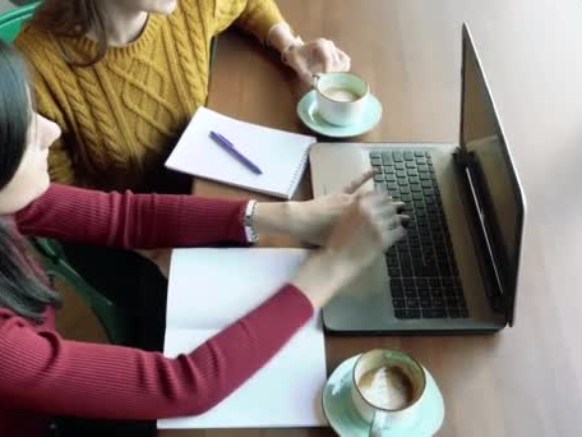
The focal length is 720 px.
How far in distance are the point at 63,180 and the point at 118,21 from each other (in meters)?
0.27

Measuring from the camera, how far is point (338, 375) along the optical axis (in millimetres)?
827

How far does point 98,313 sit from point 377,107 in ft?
1.86

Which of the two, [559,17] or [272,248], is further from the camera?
[559,17]

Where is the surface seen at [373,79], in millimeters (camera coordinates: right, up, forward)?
(146, 245, 1266)

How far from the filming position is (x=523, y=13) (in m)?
1.42

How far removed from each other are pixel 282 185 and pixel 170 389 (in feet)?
1.26

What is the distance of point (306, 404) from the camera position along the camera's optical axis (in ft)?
2.65

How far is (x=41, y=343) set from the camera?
787 mm

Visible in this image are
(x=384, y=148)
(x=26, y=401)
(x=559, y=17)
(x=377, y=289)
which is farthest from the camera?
(x=559, y=17)

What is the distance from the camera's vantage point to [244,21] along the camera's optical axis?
1.35 m

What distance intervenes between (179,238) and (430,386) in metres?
0.41

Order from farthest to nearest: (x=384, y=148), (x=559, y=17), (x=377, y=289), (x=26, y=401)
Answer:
(x=559, y=17) → (x=384, y=148) → (x=377, y=289) → (x=26, y=401)

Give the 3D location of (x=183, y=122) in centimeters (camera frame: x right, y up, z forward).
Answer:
(-19, 17, 124)

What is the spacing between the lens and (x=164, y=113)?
47.6 inches

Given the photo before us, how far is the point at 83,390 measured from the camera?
2.55 ft

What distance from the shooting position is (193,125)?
115cm

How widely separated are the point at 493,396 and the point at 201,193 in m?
0.50

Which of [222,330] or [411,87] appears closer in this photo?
[222,330]

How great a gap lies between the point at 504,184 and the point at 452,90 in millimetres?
442

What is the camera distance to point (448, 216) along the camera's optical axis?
1.03m

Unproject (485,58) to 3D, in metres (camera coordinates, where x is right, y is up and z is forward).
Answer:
(0.36, 0.29, 1.31)

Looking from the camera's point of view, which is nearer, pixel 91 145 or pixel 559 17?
pixel 91 145
